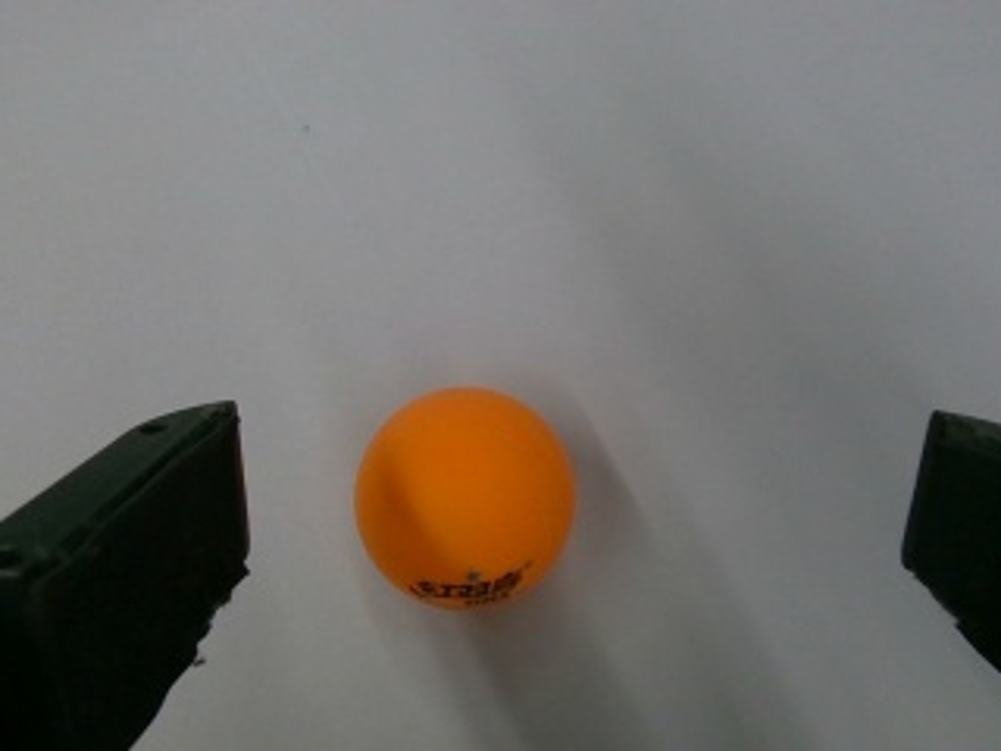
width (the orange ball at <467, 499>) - 1.5 inches.
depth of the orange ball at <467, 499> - 4.3 inches.
